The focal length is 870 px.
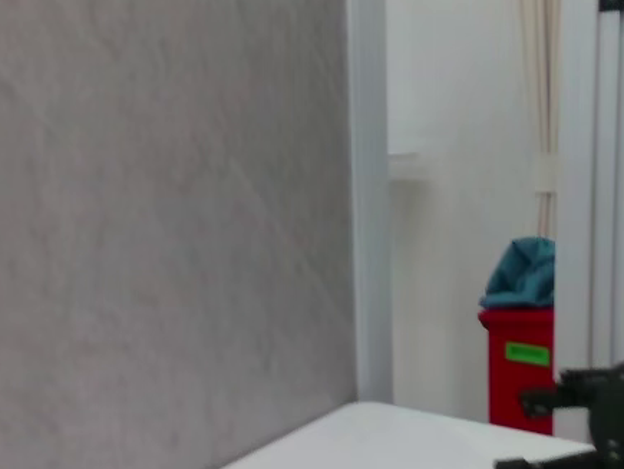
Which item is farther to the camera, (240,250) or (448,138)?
(448,138)

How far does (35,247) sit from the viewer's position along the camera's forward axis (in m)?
0.584

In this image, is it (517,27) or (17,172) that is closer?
(17,172)

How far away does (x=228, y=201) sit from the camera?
0.688 m

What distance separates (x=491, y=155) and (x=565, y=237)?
63.3cm

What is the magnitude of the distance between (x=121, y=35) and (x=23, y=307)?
0.628 ft

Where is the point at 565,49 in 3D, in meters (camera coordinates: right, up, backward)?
(0.379, 0.276, -1.313)

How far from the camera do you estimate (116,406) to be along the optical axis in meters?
0.652

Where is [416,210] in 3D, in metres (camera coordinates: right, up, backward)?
(0.252, 0.059, -2.100)

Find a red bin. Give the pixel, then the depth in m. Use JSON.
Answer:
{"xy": [517, 352], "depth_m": 1.552}

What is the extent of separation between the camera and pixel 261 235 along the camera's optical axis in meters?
0.722

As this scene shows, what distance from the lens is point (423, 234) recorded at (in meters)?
2.096

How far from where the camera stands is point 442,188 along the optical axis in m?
2.048

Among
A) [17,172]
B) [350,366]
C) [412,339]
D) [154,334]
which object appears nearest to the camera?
[17,172]

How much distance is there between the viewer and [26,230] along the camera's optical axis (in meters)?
0.578

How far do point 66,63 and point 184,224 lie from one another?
0.146 meters

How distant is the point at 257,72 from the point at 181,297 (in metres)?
0.191

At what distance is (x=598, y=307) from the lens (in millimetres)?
1329
